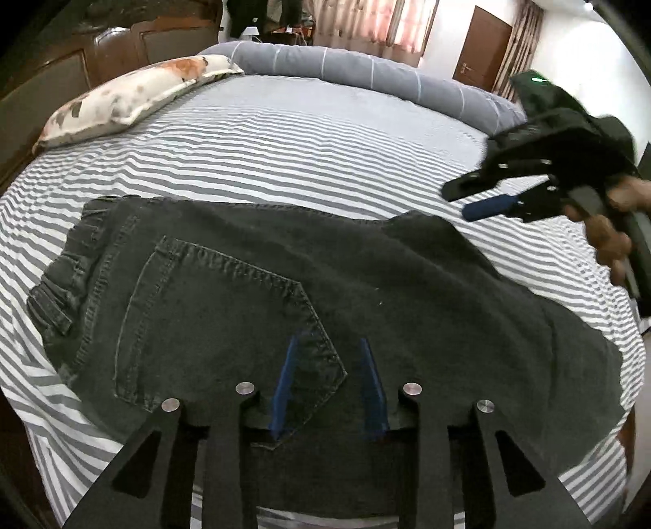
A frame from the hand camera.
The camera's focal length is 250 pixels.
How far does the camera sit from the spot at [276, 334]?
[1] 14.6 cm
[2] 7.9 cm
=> [1] 14.6 cm
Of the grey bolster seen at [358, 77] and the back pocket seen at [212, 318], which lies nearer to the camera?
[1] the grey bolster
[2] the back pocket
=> [2] the back pocket
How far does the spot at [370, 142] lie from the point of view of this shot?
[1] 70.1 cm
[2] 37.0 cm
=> [2] 37.0 cm
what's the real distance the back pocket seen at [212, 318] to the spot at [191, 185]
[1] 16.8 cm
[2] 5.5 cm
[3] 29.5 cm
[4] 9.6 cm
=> [1] 16.8 cm
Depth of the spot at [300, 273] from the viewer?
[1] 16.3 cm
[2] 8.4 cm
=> [1] 16.3 cm
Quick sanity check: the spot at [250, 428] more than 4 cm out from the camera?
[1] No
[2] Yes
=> [2] Yes
